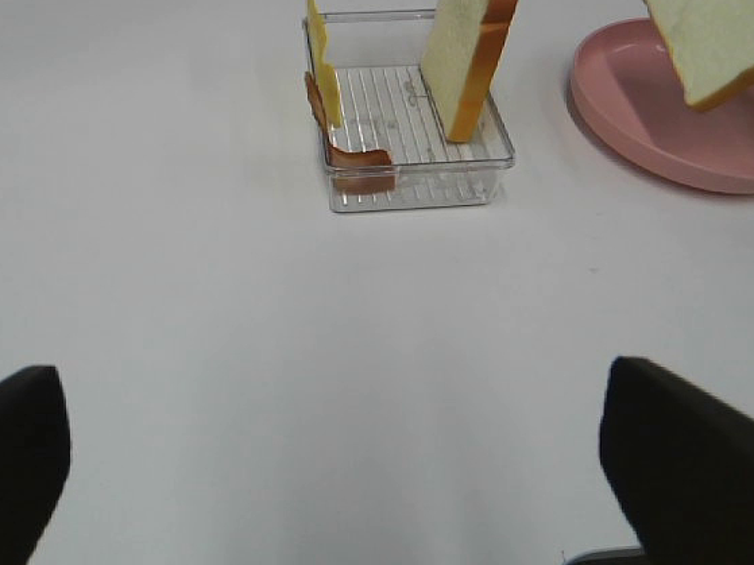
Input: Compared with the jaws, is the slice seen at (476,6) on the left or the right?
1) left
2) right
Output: 2)
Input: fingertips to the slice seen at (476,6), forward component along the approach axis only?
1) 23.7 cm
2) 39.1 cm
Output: 2)
